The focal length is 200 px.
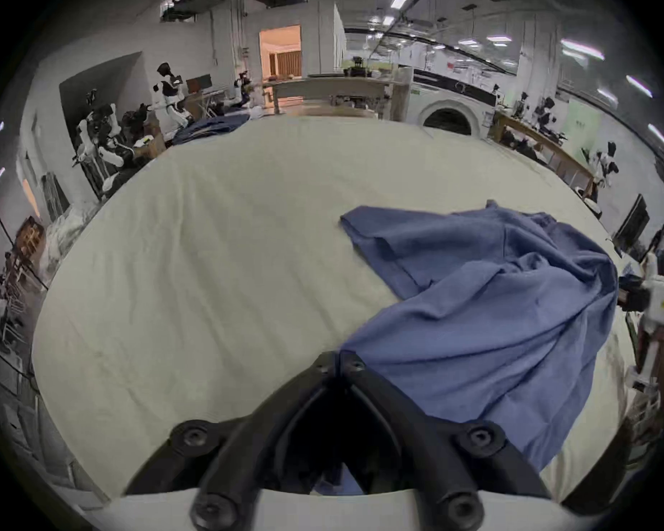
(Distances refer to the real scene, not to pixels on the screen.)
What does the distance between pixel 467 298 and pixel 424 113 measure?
127.7 cm

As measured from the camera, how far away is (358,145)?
448mm

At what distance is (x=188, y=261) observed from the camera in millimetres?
217

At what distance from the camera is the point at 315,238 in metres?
0.240

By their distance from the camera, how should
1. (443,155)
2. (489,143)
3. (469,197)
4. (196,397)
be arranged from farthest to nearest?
1. (489,143)
2. (443,155)
3. (469,197)
4. (196,397)

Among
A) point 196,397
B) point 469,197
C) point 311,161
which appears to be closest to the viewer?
point 196,397

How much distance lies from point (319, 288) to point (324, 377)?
11.0cm

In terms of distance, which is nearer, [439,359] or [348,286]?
[439,359]

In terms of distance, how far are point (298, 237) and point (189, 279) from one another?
14.1 cm

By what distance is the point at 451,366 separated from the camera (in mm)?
144

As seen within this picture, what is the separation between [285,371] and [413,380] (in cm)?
10.5

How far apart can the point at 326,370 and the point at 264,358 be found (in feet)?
0.264

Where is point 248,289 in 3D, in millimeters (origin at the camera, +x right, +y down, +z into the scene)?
(-85, 25, 197)

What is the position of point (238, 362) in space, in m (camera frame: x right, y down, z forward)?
(-0.080, 0.084, 0.153)

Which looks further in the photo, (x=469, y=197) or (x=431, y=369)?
(x=469, y=197)

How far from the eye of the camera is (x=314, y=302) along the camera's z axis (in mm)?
190

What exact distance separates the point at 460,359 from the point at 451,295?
61 millimetres

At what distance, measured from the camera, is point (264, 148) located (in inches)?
17.23

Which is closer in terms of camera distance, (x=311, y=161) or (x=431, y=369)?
(x=431, y=369)

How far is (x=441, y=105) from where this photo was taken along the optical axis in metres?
0.844

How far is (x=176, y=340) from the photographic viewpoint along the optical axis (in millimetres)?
157

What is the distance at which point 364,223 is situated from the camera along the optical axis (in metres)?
0.245

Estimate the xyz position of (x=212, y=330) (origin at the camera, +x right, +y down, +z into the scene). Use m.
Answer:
(-0.114, 0.062, 0.169)
